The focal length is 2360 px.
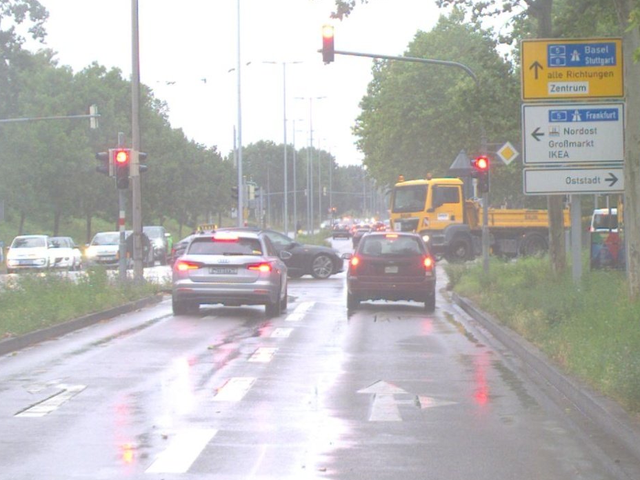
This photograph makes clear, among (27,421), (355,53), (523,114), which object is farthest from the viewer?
(355,53)

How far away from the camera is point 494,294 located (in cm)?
4742

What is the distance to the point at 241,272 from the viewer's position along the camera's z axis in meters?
40.0

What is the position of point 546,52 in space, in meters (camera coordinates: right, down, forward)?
(4.28, -3.53, 44.55)

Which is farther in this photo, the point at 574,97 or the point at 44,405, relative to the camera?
the point at 574,97

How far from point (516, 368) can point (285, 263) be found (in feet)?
51.4

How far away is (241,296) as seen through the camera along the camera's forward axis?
40075 mm

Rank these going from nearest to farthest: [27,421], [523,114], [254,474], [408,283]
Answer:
[254,474] < [27,421] < [408,283] < [523,114]

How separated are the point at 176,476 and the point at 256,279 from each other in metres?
25.5

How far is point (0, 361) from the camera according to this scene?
25956mm

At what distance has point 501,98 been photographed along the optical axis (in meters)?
48.7

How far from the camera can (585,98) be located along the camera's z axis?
44.5m

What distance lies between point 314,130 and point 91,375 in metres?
21.4

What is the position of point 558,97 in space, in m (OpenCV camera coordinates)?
(4.51, -2.68, 44.57)

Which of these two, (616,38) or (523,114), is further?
(523,114)

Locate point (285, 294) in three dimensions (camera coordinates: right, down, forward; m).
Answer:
(-0.58, 0.91, 40.12)

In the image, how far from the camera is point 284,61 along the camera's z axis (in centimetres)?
4471

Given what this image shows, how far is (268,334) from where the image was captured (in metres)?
40.1

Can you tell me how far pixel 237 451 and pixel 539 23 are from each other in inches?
1153

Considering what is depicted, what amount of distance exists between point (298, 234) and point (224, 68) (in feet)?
11.2

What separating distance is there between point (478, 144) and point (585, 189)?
86.5 inches

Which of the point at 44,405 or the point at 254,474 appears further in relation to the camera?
the point at 44,405

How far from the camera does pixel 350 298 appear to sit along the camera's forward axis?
44863 mm
